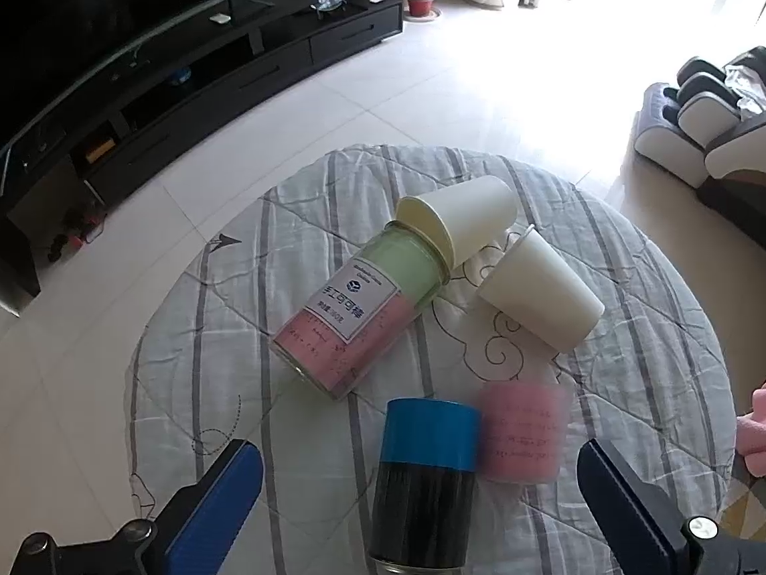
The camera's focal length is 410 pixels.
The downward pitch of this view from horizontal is 62°.
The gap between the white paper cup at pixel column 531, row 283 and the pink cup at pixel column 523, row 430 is 4.2 centimeters.
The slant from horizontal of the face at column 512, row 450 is 26°.
